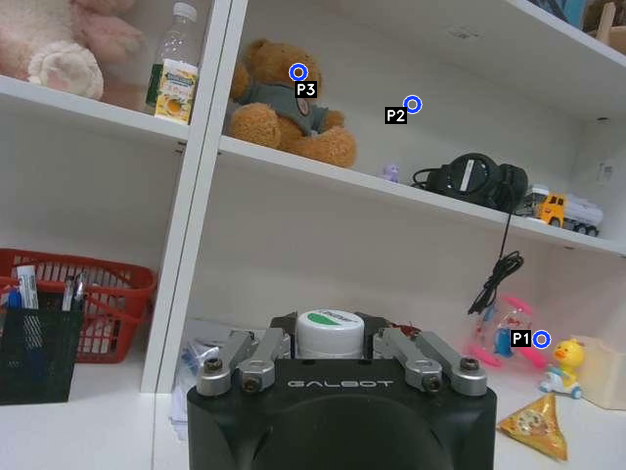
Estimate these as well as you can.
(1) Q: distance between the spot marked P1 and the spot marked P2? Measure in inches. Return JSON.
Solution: {"estimate_in": 29.1}
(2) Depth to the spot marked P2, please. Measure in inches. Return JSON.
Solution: {"estimate_in": 33.2}
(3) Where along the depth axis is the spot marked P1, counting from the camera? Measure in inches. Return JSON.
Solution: {"estimate_in": 41.3}
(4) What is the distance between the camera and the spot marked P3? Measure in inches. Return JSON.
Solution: {"estimate_in": 24.9}
